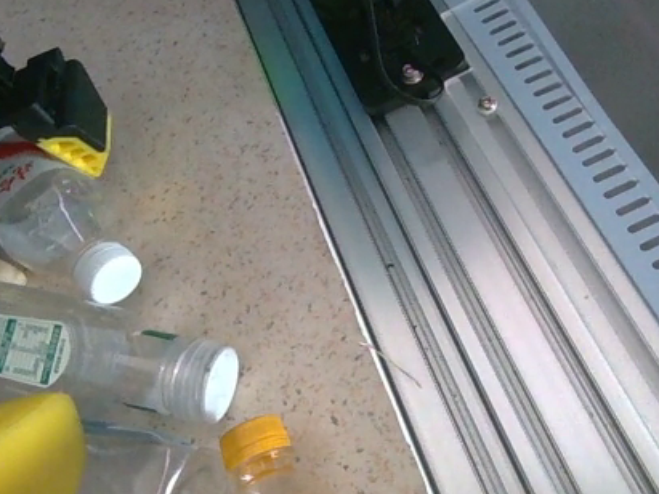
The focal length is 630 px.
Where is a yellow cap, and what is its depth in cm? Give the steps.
Pixel: (257, 437)
Edge pixels: (221, 452), (284, 427)
Size in pixels = sqrt((284 - 221)^2 + (452 - 427)^2) = 68 px
True size ≈ 2.9 cm
Distance from the camera = focal length * true size / size in pixels = 630 * 2.9 / 68 = 26.9 cm
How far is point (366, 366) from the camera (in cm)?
31.8
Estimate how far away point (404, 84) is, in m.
0.376
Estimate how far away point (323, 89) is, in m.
0.415
